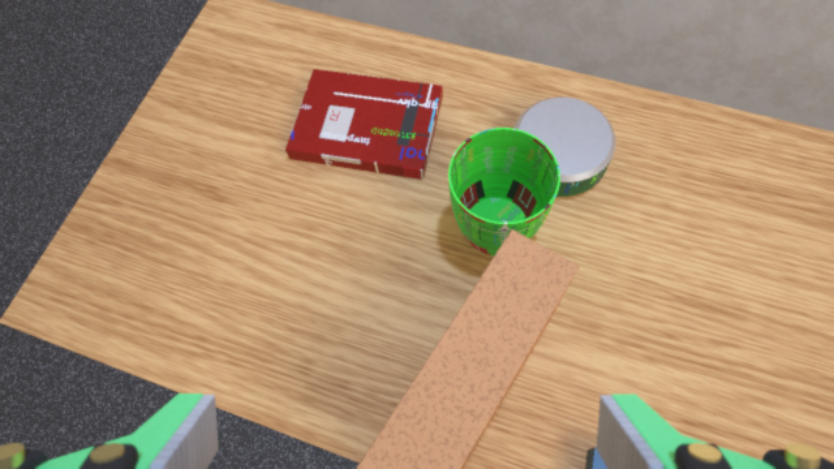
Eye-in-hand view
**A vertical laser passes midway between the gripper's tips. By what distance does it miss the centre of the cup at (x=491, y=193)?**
~19.7 cm.

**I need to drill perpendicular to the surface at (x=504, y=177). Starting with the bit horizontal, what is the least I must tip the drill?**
~11 deg.

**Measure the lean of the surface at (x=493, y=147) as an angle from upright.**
~3 deg.

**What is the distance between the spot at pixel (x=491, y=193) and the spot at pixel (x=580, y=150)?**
~8.1 cm.

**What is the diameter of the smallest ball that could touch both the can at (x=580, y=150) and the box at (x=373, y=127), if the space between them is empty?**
~7.2 cm.

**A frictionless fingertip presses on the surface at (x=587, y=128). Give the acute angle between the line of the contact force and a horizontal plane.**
~90 deg.

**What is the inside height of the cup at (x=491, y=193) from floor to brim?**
~8.6 cm.

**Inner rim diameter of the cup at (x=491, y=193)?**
~7.5 cm.

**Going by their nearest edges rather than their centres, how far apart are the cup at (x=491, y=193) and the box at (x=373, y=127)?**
~4.7 cm.

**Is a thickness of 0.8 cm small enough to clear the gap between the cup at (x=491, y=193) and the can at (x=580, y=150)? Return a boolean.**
True

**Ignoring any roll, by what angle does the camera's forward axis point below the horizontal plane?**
~66 deg.

